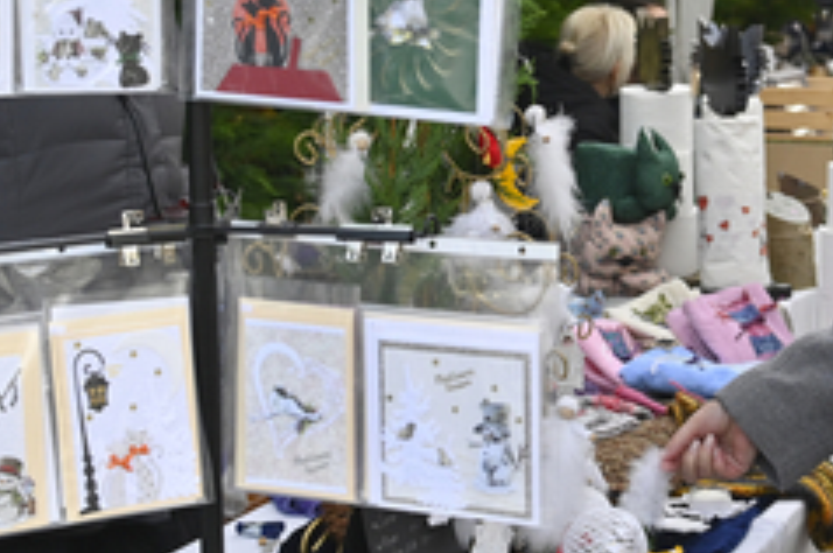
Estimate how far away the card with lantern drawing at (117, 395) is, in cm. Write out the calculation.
Edges: (115, 302), (134, 514)
Actual size ≈ 21.2 cm
Size in pixels = √((134 - 115)² + (514 - 302)²) = 213 px
Focal length ≈ 1710 px
Distance from the camera = focal length · actual size / size in pixels = 1710 · 21.2 / 213 = 170.2 cm
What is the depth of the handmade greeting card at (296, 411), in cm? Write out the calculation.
Edges: (298, 300), (294, 496)
Actual size ≈ 20.5 cm
Size in pixels = √((298 - 294)² + (496 - 300)²) = 196 px
Distance from the camera = focal length · actual size / size in pixels = 1710 · 20.5 / 196 = 178.9 cm
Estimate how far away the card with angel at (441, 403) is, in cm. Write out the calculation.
Edges: (452, 313), (452, 518)
Actual size ≈ 21.1 cm
Size in pixels = 518 - 313 = 205 px
Distance from the camera = focal length · actual size / size in pixels = 1710 · 21.1 / 205 = 176.0 cm
